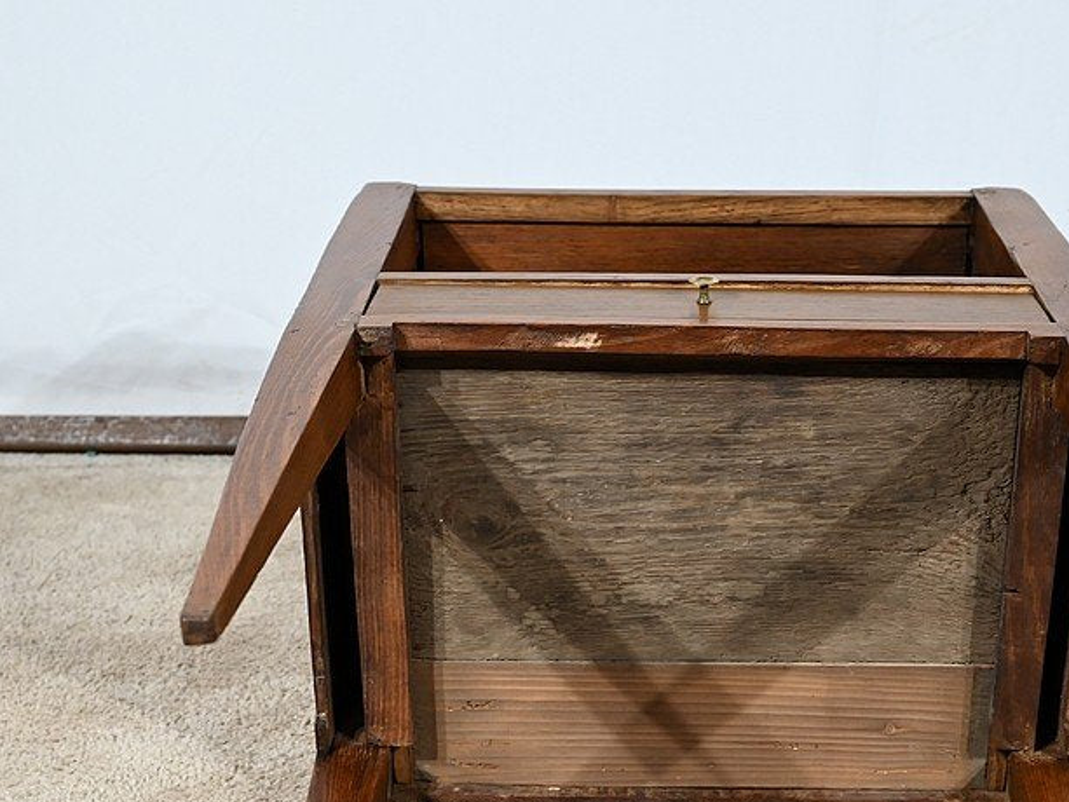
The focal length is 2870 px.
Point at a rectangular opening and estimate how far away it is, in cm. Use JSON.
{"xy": [698, 248], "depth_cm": 183.9}
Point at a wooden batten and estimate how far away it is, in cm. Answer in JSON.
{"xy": [700, 722], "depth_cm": 171.8}
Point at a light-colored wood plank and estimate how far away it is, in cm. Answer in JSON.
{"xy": [719, 309], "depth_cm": 160.2}
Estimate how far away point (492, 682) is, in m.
1.695
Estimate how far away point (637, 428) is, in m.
1.618
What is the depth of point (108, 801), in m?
1.789
